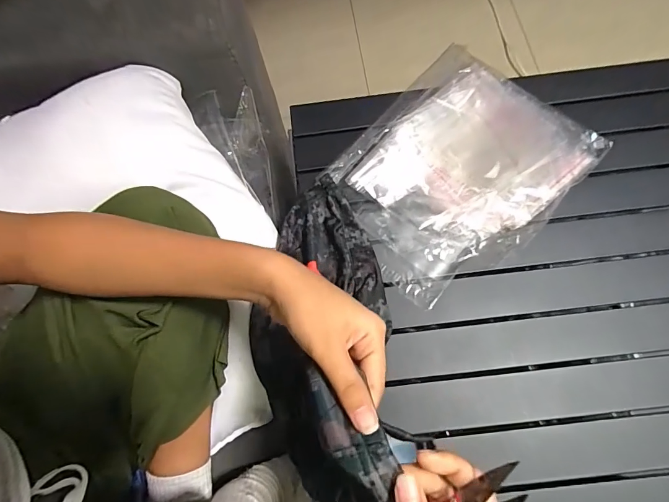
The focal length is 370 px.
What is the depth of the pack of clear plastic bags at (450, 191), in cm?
49.3
